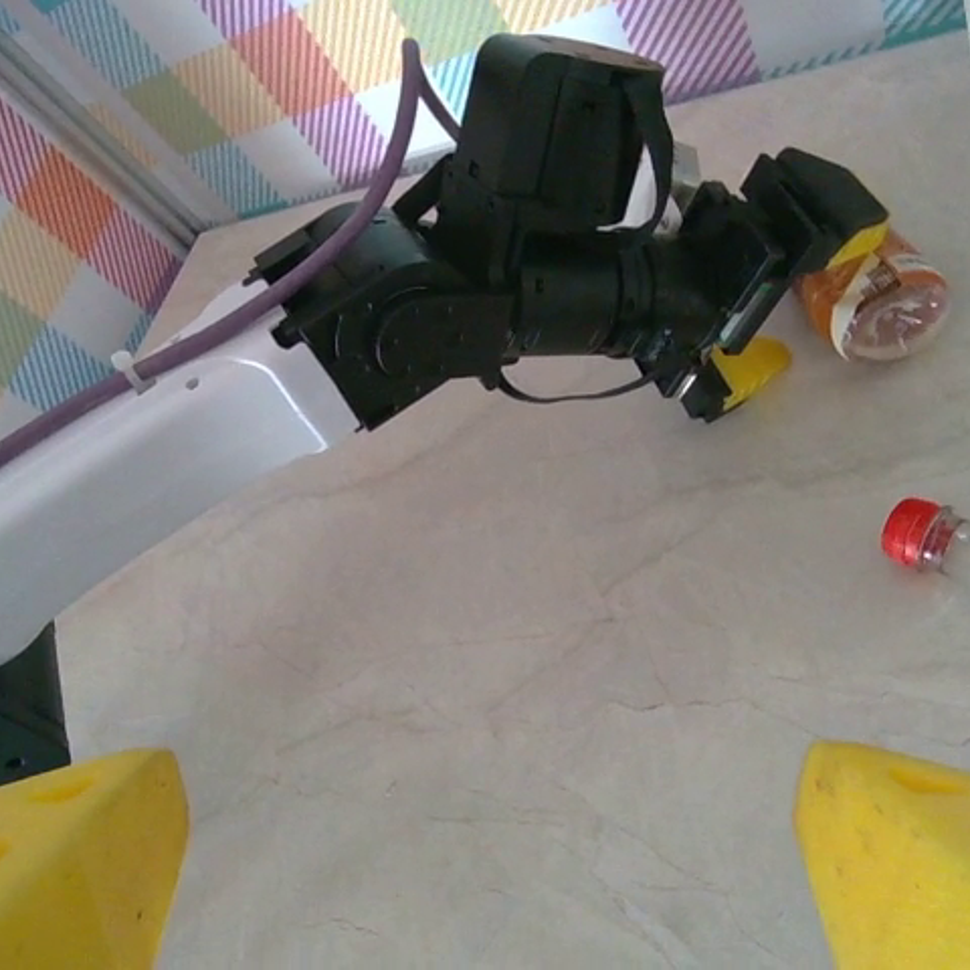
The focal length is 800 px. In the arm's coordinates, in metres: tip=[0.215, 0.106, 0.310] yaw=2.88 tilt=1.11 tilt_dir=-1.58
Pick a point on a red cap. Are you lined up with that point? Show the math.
Red cap: at (910, 532)
Where the gripper would land if lowered straight down: (835, 949)
Offset right in the image ≈ 0.073 m
Offset up in the image ≈ 0.155 m
Image right, in the arm's axes = (cos(yaw), sin(yaw)) = (cos(2.88), sin(2.88)) = (-0.966, 0.259)
Image up, in the arm's axes = (-sin(yaw), cos(yaw)) = (-0.259, -0.966)
Move = offset right · image right + offset up · image up = 0.073 · (-0.966, 0.259) + 0.155 · (-0.259, -0.966) = (-0.111, -0.131) m
New position = tip + move = (0.215, 0.106) + (-0.111, -0.131) = (0.104, -0.025) m
Distance to move = √((-0.111)² + (-0.131)²) = 0.172 m
Lined up (within 0.02 m)? 0.172 ≥ 0.02, so no
